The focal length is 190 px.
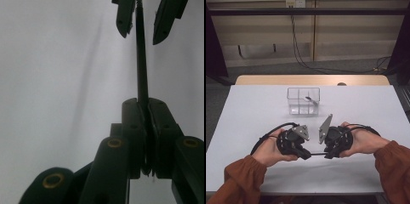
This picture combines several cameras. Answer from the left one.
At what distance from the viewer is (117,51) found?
0.605 feet

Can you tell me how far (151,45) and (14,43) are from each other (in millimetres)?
134

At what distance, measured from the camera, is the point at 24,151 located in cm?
15.5

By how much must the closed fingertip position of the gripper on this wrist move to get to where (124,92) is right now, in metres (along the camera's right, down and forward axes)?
(-0.003, -0.016, 0.060)

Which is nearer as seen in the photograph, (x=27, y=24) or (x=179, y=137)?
(x=179, y=137)

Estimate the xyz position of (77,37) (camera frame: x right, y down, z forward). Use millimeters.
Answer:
(-24, -65, 188)

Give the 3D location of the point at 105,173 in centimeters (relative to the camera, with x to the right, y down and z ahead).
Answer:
(0.1, 2.2, 5.7)

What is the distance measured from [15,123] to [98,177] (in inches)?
4.98

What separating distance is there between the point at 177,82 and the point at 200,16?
0.093 m

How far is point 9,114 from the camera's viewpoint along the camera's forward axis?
16.4cm

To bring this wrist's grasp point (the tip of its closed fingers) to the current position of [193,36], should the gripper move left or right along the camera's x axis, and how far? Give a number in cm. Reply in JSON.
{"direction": "right", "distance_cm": 7.7}

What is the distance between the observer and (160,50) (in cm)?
18.5

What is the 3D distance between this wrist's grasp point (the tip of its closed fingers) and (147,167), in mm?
36

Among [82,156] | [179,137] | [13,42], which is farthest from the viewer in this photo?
[13,42]

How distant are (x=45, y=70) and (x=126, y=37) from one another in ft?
0.285

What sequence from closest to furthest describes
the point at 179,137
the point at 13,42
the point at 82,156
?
the point at 179,137, the point at 82,156, the point at 13,42

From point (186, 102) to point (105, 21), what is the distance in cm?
11.8

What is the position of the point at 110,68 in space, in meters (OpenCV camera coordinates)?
(0.008, -0.032, 0.179)

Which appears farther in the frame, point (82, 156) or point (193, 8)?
point (193, 8)

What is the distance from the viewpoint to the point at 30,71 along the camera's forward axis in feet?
0.579

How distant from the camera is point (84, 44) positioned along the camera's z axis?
18.6 centimetres

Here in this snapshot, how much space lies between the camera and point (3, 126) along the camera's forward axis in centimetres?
16.1

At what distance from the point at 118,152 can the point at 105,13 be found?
0.173m

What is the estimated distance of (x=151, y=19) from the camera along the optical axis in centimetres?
19.6

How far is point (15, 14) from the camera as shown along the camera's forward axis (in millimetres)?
194

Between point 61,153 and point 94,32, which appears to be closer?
point 61,153

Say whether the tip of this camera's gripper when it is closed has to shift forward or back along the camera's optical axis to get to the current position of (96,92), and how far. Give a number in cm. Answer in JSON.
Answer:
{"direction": "forward", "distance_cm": 6.0}
